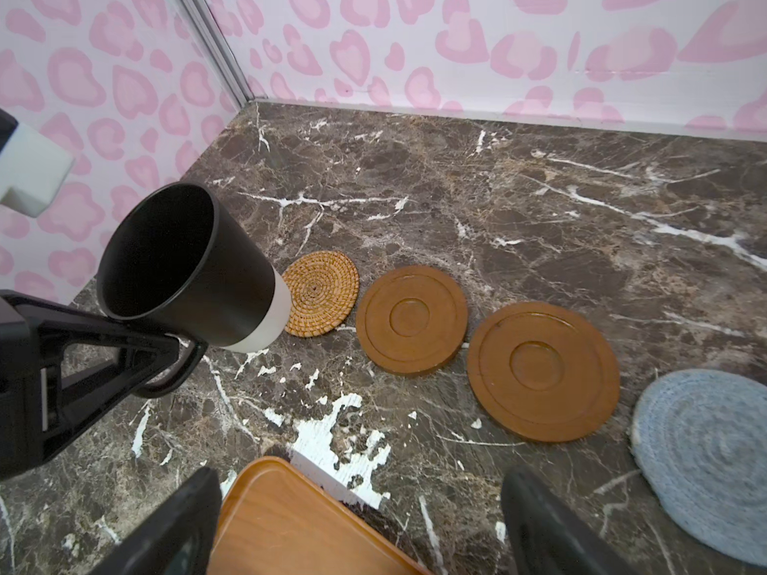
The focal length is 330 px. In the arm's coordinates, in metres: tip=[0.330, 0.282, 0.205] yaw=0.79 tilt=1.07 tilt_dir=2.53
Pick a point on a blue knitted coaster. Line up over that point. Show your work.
Blue knitted coaster: at (733, 454)
Going straight down, the gripper lands at: (431, 508)
Error right in the picture: about 0.197 m
Error up in the picture: about 0.025 m
Picture right, in the arm's axes = (cos(yaw), sin(yaw)) = (cos(0.79), sin(0.79)) = (0.704, 0.710)
Picture up, in the arm's axes = (-sin(yaw), cos(yaw)) = (-0.710, 0.704)
Move = error right * picture right + error up * picture up = 0.197 * (0.704, 0.710) + 0.025 * (-0.710, 0.704) = (0.121, 0.157) m
Goal = tip + move = (0.330, 0.282) + (0.121, 0.157) = (0.451, 0.439) m
Distance to move = sqrt(0.121^2 + 0.157^2) = 0.198 m
Lined up before moving (within 0.02 m)? 0.198 >= 0.02, so no
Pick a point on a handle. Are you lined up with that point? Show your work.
Handle: at (155, 390)
Going straight down, the gripper lands at: (431, 508)
Error right in the picture: about -0.148 m
Error up in the picture: about 0.059 m
Picture right, in the arm's axes = (cos(yaw), sin(yaw)) = (cos(0.79), sin(0.79)) = (0.704, 0.710)
Picture up, in the arm's axes = (-sin(yaw), cos(yaw)) = (-0.710, 0.704)
Move = error right * picture right + error up * picture up = -0.148 * (0.704, 0.710) + 0.059 * (-0.710, 0.704) = (-0.146, -0.064) m
Goal = tip + move = (0.330, 0.282) + (-0.146, -0.064) = (0.184, 0.218) m
Distance to move = sqrt((-0.146)^2 + (-0.064)^2) = 0.159 m
Lined up (within 0.02 m)? 0.159 >= 0.02, so no
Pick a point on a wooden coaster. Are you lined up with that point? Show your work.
Wooden coaster: at (323, 279)
Going straight down, the gripper lands at: (431, 508)
Error right in the picture: about -0.095 m
Error up in the picture: about 0.214 m
Picture right, in the arm's axes = (cos(yaw), sin(yaw)) = (cos(0.79), sin(0.79)) = (0.704, 0.710)
Picture up, in the arm's axes = (-sin(yaw), cos(yaw)) = (-0.710, 0.704)
Move = error right * picture right + error up * picture up = -0.095 * (0.704, 0.710) + 0.214 * (-0.710, 0.704) = (-0.219, 0.083) m
Goal = tip + move = (0.330, 0.282) + (-0.219, 0.083) = (0.111, 0.365) m
Distance to move = sqrt((-0.219)^2 + 0.083^2) = 0.234 m
Lined up (within 0.02 m)? 0.234 >= 0.02, so no
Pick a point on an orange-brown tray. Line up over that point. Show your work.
Orange-brown tray: at (290, 538)
Going straight down, the gripper lands at: (431, 508)
Error right in the picture: about -0.115 m
Error up in the picture: about -0.017 m
Picture right, in the arm's axes = (cos(yaw), sin(yaw)) = (cos(0.79), sin(0.79)) = (0.704, 0.710)
Picture up, in the arm's axes = (-sin(yaw), cos(yaw)) = (-0.710, 0.704)
Move = error right * picture right + error up * picture up = -0.115 * (0.704, 0.710) + (-0.017) * (-0.710, 0.704) = (-0.069, -0.094) m
Goal = tip + move = (0.330, 0.282) + (-0.069, -0.094) = (0.261, 0.188) m
Distance to move = sqrt((-0.069)^2 + (-0.094)^2) = 0.117 m
Lined up before moving (within 0.02 m)? 0.117 >= 0.02, so no
